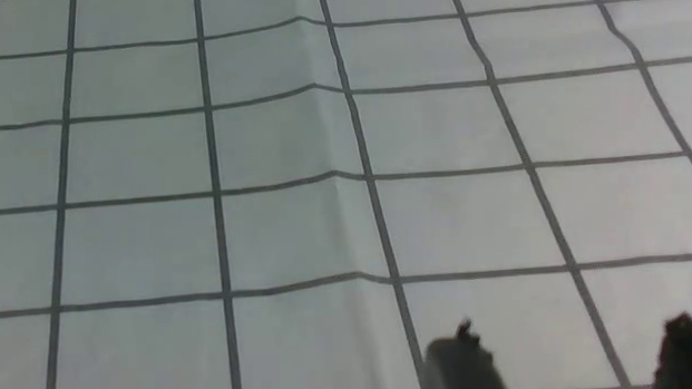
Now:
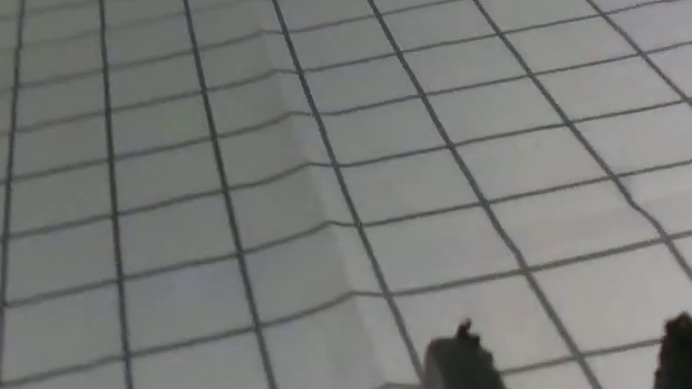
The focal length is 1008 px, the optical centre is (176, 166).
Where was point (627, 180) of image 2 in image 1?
[612, 6]
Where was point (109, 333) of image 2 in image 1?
[51, 99]
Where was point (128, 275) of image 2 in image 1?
[79, 48]
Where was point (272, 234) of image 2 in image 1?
[237, 25]
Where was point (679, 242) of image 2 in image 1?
[653, 69]
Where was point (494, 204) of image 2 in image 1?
[472, 17]
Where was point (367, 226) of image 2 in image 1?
[338, 26]
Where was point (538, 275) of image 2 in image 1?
[508, 87]
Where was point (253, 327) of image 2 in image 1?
[204, 109]
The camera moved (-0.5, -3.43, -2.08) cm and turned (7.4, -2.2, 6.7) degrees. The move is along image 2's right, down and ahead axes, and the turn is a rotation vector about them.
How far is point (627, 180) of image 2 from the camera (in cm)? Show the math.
Match in image 1: (612, 6)
Lens distortion: small
With the camera's turn undone = (612, 6) rotated by (-7.4, 2.2, -6.7) degrees = (637, 84)
Disparity in y = 84 - 180 = -96 px
Pixels from centre = 84 - 166 = -82 px
Depth = (focal length · move down - pixels from centre · move ahead) / disparity = (1008 · (-3.43) - (-82) · (-2.08)) / (-96) = (-3457.44 - 170.56) / (-96) = -3628 / (-96) = 37.8 cm
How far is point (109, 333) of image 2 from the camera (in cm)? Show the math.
Match in image 1: (51, 99)
Lens distortion: small
With the camera's turn undone = (51, 99) rotated by (-7.4, 2.2, -6.7) degrees = (91, 242)
Disparity in y = 242 - 333 = -91 px
Pixels from centre = 242 - 166 = 76 px
Depth = (focal length · move down - pixels from centre · move ahead) / disparity = (1008 · (-3.43) - 76 · (-2.08)) / (-91) = (-3457.44 - (-158.08)) / (-91) = -3299.36 / (-91) = 36.3 cm
